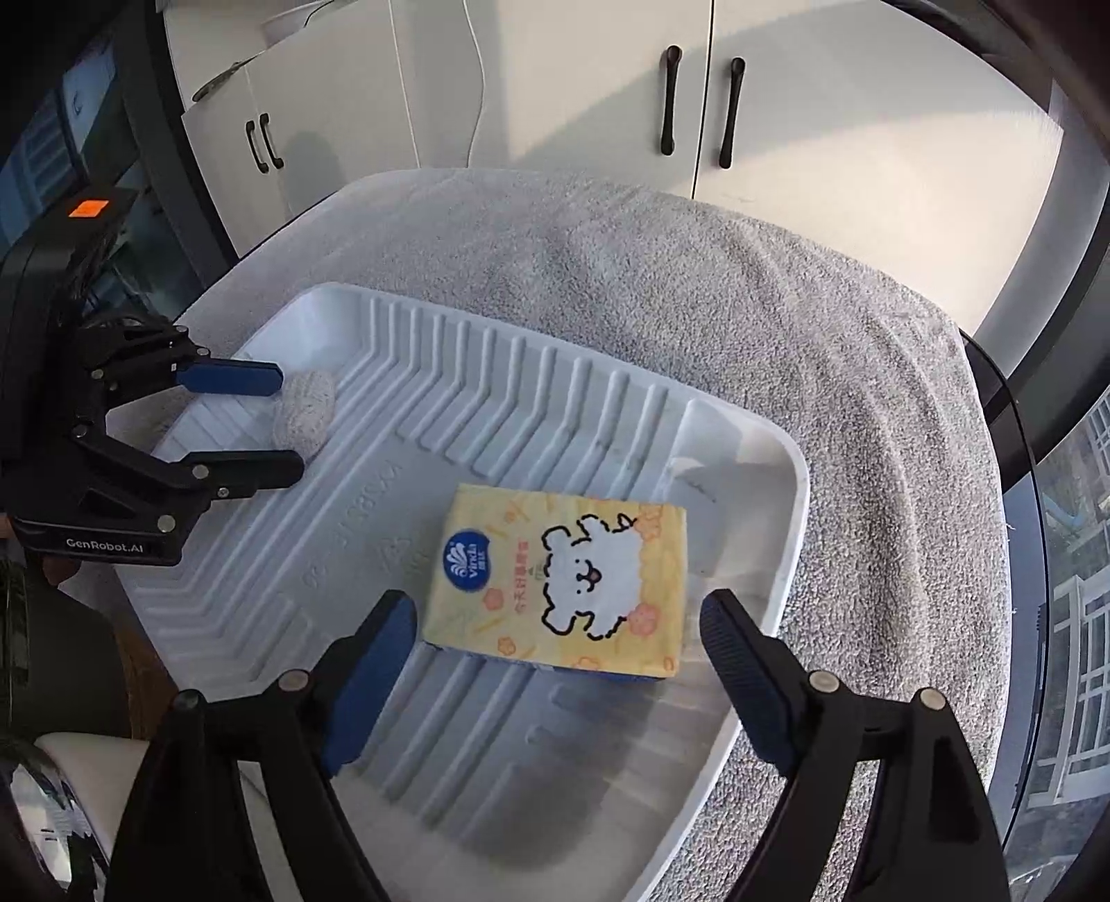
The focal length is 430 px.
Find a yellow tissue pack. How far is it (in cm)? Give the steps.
Pixel: (560, 581)
Edges: (436, 566), (685, 594)
Size in pixels = sqrt((685 - 436)**2 + (594 - 566)**2) = 251 px
Real size ~ 7.1 cm
Depth = focal length * real size / size in pixels = 430 * 7.1 / 251 = 12.2 cm
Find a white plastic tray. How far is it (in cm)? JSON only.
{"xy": [494, 781], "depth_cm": 10.9}
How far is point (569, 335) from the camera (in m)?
0.209
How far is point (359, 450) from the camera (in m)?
0.175
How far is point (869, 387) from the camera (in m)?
0.189
